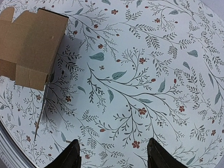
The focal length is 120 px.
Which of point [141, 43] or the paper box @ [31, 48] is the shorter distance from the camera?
It looks like the paper box @ [31, 48] is nearer.

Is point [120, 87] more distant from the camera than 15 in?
No.

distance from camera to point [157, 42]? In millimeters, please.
I'd estimate 249 mm.

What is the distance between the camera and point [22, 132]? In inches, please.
Its depth is about 10.5 in.

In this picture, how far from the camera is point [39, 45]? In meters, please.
Around 0.164 m.

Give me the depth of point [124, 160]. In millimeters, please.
That's 236 mm.

